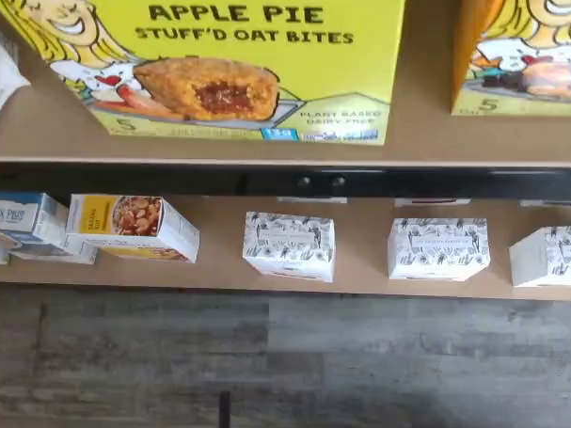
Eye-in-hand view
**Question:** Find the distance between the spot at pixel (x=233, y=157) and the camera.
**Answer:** 31.5 centimetres

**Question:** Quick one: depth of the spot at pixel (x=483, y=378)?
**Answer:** 93.5 centimetres

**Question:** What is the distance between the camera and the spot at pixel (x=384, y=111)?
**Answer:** 26.9 centimetres

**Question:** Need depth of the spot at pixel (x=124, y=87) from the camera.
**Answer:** 26.8 centimetres

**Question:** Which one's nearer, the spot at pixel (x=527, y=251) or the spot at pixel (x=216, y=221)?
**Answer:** the spot at pixel (x=527, y=251)

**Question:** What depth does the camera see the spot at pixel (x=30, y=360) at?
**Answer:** 104.0 centimetres

